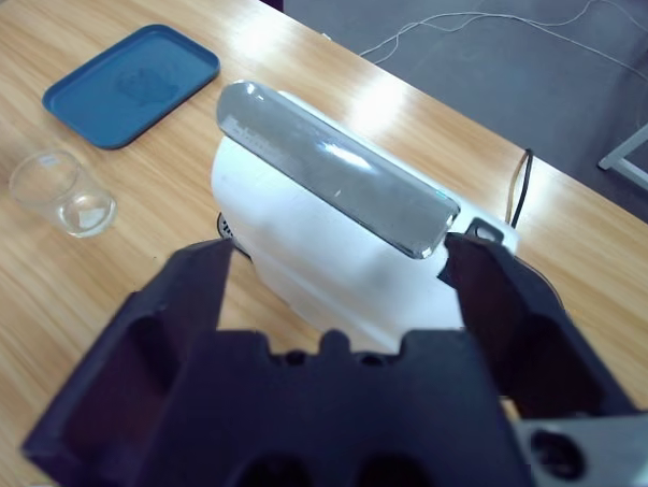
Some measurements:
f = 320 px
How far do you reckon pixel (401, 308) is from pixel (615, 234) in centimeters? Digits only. 46.0
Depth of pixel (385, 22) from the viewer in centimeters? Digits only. 177.6
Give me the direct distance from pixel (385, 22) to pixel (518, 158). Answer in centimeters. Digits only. 167.7
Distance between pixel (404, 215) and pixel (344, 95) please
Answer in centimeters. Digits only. 40.6
